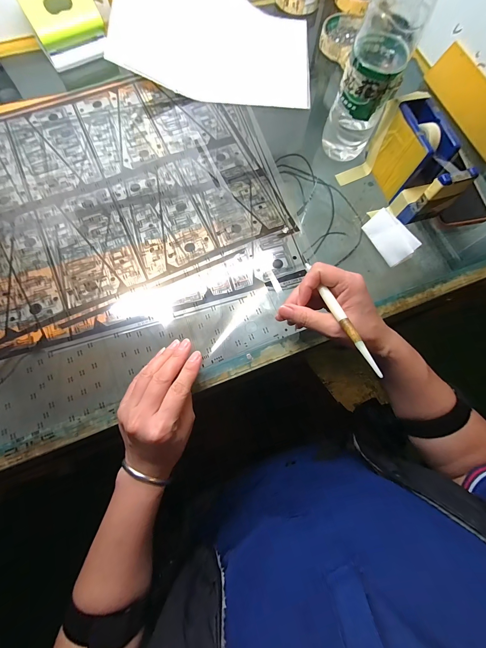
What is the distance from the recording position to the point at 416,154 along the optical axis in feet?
1.028

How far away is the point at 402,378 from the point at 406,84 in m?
0.535

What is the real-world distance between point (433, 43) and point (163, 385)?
2.266ft

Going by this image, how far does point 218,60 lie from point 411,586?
65.8cm

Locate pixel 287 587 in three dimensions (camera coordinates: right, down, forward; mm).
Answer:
(31, 182, 185)

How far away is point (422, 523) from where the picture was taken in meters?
0.198

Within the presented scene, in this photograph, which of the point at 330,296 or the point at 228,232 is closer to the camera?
the point at 330,296

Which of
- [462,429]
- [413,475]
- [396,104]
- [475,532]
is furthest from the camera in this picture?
[396,104]

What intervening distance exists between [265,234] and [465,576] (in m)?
0.349

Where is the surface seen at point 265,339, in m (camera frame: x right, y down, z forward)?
(0.023, 0.017, 0.283)

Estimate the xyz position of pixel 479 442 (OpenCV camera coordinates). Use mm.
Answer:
(249, 124, 281)

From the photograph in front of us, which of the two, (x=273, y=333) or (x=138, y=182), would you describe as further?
(x=138, y=182)

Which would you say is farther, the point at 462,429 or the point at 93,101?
the point at 93,101

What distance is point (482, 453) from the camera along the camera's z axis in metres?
0.280

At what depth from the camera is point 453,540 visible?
0.604 ft

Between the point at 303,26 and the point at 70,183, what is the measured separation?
1.632 feet

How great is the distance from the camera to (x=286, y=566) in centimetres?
19.7

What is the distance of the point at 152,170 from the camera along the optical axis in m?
0.377

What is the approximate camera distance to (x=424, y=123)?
314 millimetres

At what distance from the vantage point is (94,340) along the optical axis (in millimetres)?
308

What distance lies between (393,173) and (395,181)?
10 millimetres

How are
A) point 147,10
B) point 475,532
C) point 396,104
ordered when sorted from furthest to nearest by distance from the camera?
point 147,10 → point 396,104 → point 475,532

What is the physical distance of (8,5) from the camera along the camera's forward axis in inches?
16.86
